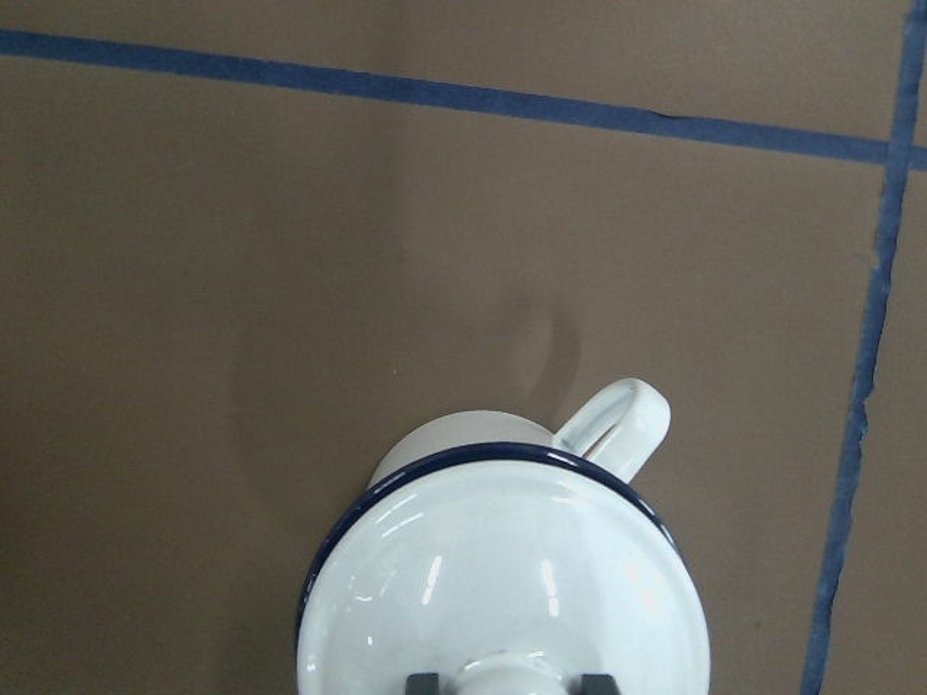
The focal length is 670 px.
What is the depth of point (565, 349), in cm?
27.9
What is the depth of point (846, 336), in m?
0.28
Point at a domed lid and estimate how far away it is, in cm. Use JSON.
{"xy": [507, 578], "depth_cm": 16.3}
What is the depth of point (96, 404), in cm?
27.8
